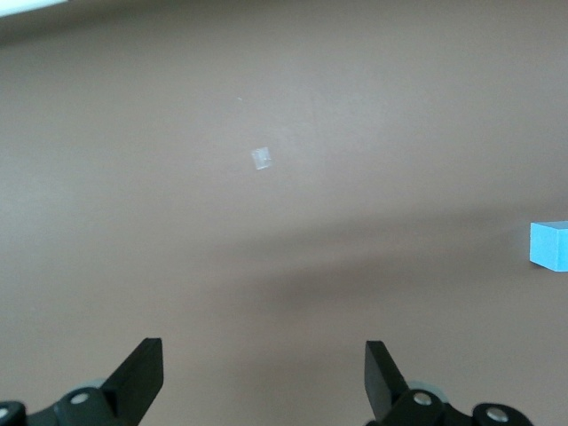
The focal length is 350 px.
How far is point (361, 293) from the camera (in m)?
0.543
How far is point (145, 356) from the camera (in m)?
0.133
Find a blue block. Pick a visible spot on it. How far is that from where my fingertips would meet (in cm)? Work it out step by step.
Where the fingertips would meet: pixel (265, 346), depth ~ 16.4 cm
Blue block: pixel (548, 235), depth ~ 48.3 cm
Ahead = object depth - fingertip depth = 48.3 - 16.4 = 31.9 cm
Right of the fingertips ~ 38.2 cm
Down from the fingertips ~ -3.6 cm
Total distance = sqrt(ahead**2 + right**2 + down**2) = sqrt(31.9**2 + 38.2**2 + (-3.6)**2) = 49.9 cm
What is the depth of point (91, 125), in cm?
52.8
